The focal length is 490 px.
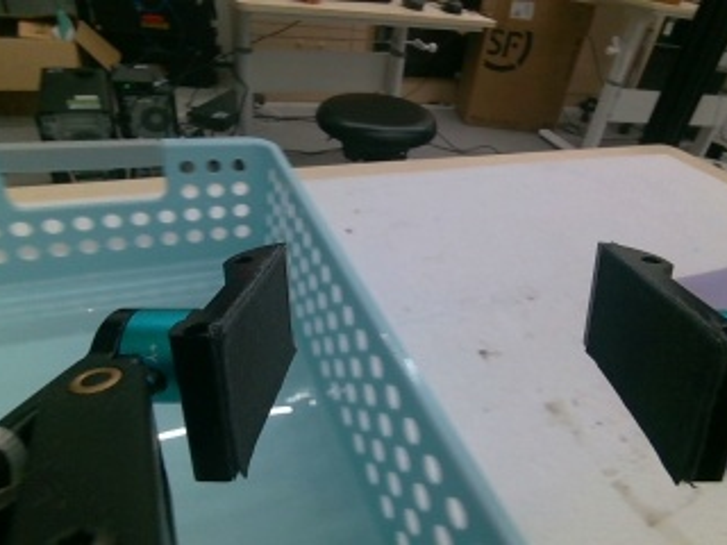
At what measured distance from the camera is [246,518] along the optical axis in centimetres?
20.7

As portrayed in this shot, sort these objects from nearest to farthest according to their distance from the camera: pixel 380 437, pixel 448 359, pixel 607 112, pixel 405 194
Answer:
pixel 380 437, pixel 448 359, pixel 405 194, pixel 607 112

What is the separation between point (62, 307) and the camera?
29.6 cm

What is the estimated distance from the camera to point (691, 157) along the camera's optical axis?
0.655 metres

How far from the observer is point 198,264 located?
13.26 inches

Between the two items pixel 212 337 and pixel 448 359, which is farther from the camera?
pixel 448 359

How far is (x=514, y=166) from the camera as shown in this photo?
545mm

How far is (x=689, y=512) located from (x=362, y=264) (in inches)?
9.48

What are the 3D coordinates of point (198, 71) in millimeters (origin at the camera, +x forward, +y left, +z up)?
(2628, 853, 1050)

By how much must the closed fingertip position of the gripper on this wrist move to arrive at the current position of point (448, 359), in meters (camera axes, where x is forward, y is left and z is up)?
(0.178, -0.033, -0.045)

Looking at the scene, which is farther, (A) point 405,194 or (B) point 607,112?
(B) point 607,112

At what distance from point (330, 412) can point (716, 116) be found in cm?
288.3

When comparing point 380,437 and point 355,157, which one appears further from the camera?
point 355,157

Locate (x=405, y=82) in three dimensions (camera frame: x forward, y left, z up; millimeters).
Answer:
(2735, -239, 1058)

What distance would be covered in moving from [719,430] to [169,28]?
111.90 inches

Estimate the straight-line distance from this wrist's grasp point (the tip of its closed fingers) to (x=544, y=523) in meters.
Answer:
0.158

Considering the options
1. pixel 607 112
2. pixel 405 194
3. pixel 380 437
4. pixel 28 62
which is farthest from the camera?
pixel 607 112

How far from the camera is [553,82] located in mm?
2564

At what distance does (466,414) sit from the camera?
0.849 feet

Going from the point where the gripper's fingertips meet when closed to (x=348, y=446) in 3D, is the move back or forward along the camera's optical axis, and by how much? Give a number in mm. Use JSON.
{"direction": "forward", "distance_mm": 118}

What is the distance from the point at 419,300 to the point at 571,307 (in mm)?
112

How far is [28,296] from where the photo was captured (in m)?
0.299

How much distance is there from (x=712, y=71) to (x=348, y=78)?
1219mm

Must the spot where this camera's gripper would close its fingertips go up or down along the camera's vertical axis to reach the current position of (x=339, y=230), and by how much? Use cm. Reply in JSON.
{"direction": "up", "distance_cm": 4.1}

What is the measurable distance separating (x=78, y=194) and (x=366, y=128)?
0.876m

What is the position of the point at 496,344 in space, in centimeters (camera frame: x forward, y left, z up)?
(30.6, -8.4, -4.5)

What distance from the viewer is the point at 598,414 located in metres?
0.266
